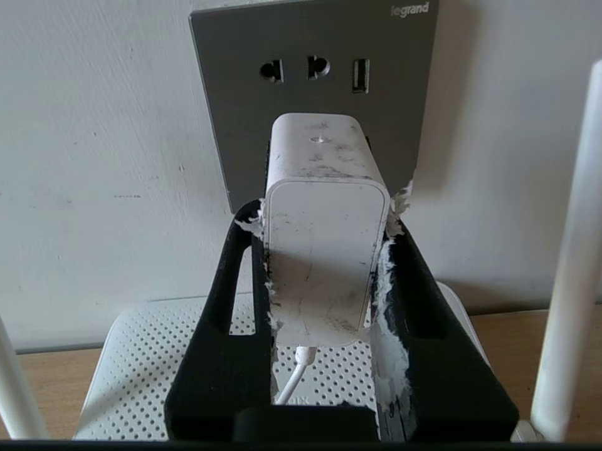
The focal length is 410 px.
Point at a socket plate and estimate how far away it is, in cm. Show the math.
Location: (229, 94)
Edges: (209, 111), (427, 88)
Apparent size = √((427 − 209)² + (111 − 88)²) = 219 px
True size ≈ 8.7 cm
Distance from the camera = focal length × true size / apparent size = 410 × 8.7 / 219 = 16.3 cm
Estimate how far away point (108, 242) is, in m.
0.216
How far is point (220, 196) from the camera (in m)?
0.200
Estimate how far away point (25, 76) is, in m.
0.157
